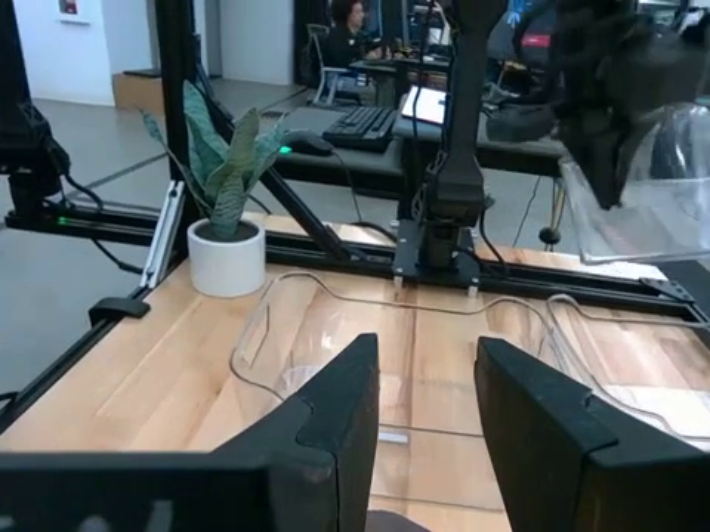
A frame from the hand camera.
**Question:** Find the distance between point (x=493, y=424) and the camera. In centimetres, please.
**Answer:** Approximately 9.0 centimetres.

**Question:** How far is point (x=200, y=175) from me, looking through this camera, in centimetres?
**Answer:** Somewhere near 59.3 centimetres.

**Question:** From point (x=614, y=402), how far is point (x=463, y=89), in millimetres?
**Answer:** That's roughly 400 millimetres.

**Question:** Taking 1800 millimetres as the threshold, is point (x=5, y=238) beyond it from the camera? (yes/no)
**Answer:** yes

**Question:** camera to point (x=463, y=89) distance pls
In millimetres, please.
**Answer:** 579 millimetres, roughly.

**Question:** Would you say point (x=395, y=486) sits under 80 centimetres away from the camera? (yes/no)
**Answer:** yes

